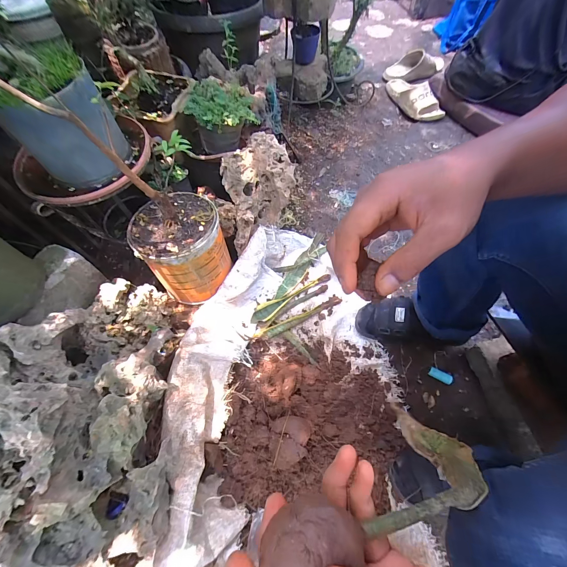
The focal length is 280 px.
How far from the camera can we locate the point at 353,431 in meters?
0.583

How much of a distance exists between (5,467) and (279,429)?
375 millimetres

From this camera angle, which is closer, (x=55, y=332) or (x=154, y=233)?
(x=55, y=332)

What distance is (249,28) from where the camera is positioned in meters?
0.936

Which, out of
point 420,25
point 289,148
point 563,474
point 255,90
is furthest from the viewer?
point 420,25

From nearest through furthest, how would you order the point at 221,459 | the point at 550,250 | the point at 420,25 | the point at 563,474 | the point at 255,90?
the point at 563,474 → the point at 550,250 → the point at 221,459 → the point at 255,90 → the point at 420,25

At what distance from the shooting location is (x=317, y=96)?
991mm

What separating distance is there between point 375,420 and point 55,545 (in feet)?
1.804

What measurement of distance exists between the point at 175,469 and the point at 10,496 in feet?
0.747

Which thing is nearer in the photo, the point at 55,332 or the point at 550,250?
the point at 550,250

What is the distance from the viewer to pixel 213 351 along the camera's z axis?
547mm

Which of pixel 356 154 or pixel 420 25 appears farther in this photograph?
pixel 420 25

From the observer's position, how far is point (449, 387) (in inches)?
26.35

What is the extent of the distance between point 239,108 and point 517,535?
0.805 metres

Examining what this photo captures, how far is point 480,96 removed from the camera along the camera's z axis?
1.018m

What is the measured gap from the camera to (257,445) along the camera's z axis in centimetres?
54.3

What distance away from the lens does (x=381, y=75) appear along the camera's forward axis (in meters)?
1.315

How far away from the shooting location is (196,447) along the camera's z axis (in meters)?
0.492

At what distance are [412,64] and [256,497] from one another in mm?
1749

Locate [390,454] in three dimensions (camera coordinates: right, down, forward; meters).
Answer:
(0.217, 0.345, 0.565)

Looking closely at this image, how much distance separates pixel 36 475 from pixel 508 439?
2.689ft

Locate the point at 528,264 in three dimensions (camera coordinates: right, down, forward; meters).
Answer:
(0.302, -0.024, 0.343)

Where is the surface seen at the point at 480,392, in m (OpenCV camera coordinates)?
(0.464, 0.258, 0.658)
